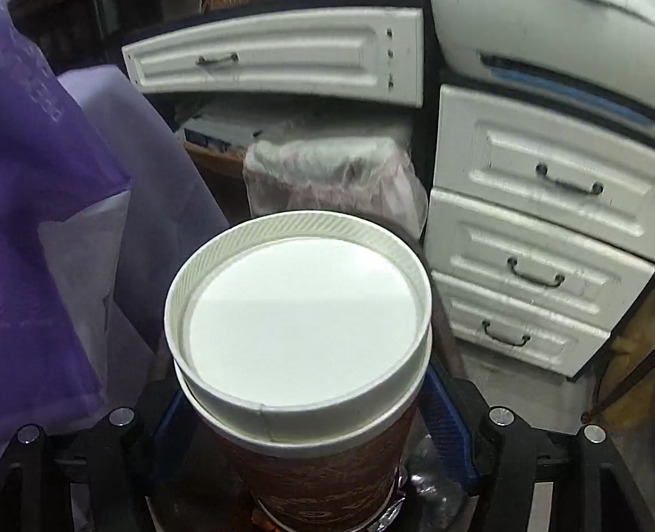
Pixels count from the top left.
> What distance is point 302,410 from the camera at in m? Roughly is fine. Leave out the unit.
0.06
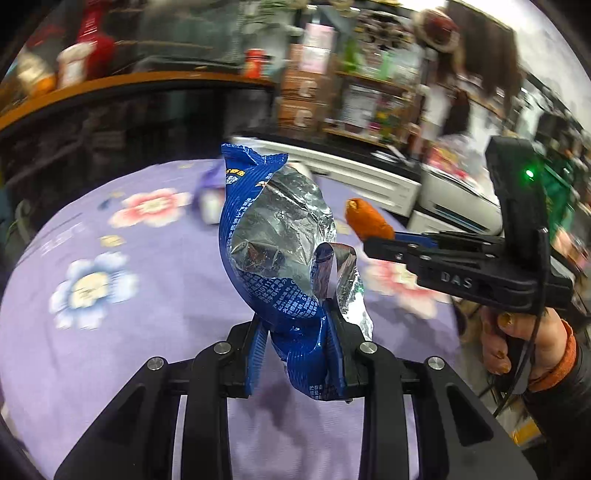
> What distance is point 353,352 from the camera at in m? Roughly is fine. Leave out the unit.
0.08
